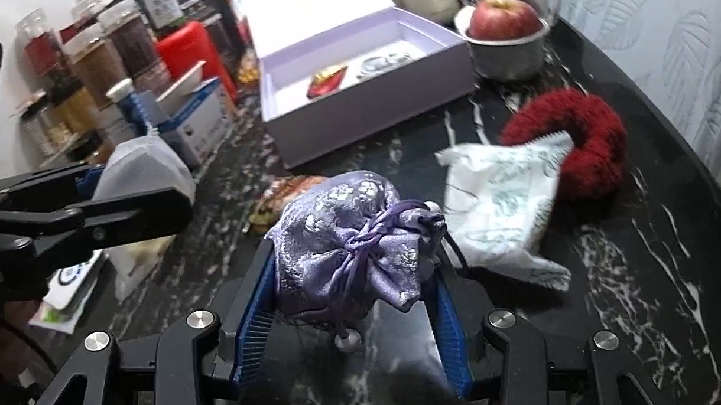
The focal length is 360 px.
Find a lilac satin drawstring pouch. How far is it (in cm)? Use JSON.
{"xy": [350, 245], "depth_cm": 9.8}
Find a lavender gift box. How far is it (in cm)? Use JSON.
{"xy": [321, 14], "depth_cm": 53.9}
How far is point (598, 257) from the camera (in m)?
0.178
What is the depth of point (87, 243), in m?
0.102
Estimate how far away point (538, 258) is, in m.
0.164
